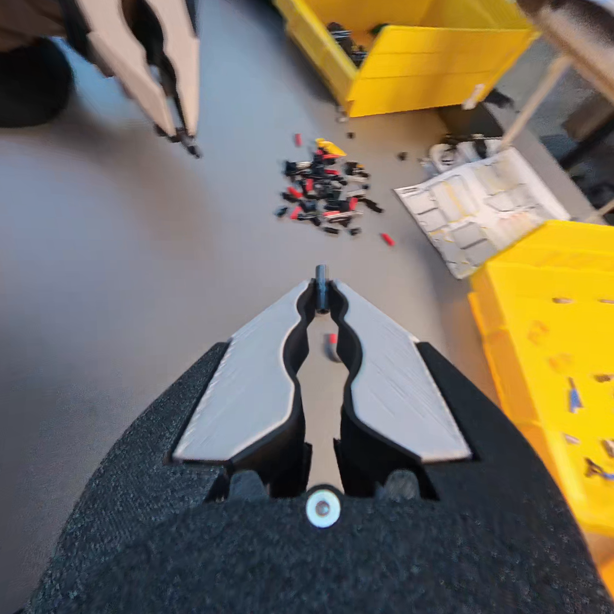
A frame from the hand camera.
Of pixel (75, 305) and pixel (445, 532), the camera is farther from pixel (75, 305).
The depth of pixel (351, 368) is 102 millimeters.
How much farther pixel (7, 577) is than pixel (376, 437) from the camera: 99 millimeters.
The camera sees pixel (18, 109) at a depth of 278 millimeters.
Pixel (7, 577) and pixel (376, 304) sit about 287 millimeters from each other.
The estimated depth of pixel (376, 304) from the camera is 281 millimeters.
